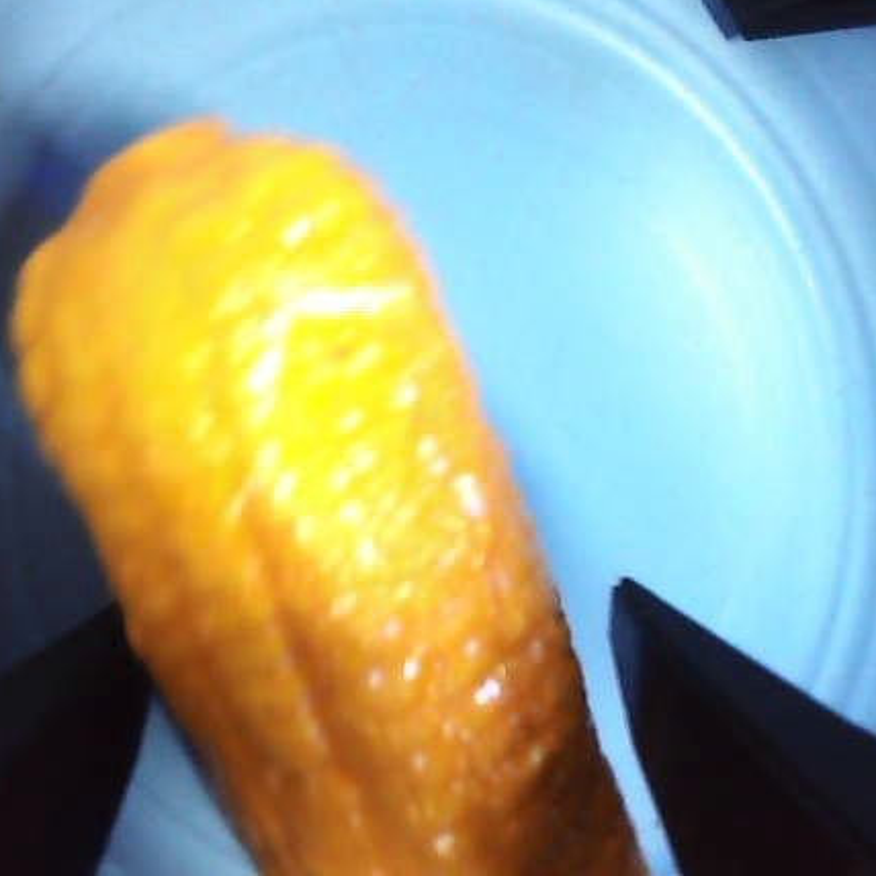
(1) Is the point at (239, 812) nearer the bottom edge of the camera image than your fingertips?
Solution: yes
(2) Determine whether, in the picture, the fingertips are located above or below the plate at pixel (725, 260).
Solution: below
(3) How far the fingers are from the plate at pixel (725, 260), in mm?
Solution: 109 mm
